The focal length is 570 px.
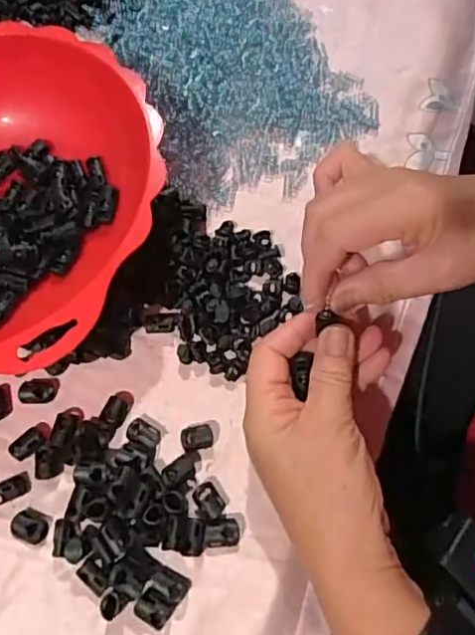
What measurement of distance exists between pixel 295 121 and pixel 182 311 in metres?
0.176

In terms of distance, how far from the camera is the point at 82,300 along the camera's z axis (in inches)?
12.61

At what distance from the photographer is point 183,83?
0.427 meters

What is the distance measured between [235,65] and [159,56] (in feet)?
0.206

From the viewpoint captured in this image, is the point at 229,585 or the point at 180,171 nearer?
the point at 229,585

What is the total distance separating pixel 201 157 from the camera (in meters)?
0.420

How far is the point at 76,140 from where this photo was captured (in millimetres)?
406

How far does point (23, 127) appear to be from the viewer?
41.4 centimetres

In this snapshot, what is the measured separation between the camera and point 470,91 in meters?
0.456

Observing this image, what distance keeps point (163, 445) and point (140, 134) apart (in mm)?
203

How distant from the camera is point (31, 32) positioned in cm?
37.9

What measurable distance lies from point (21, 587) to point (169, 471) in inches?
4.14

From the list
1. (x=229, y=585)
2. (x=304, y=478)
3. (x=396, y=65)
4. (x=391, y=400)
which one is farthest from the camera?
(x=396, y=65)

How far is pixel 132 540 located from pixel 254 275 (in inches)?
7.02

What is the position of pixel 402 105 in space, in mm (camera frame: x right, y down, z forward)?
(133, -170, 431)

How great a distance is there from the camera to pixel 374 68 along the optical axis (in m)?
0.443

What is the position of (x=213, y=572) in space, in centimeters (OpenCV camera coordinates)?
(-1.4, 14.2, 35.2)

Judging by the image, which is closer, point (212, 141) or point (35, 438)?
point (35, 438)

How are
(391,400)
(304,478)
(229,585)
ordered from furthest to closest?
(391,400) > (229,585) > (304,478)

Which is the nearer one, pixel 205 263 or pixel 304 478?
pixel 304 478

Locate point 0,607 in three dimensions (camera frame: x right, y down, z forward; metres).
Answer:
(-0.136, 0.162, 0.356)

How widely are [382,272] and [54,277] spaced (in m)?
0.222

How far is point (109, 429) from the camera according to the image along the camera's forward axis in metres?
0.368
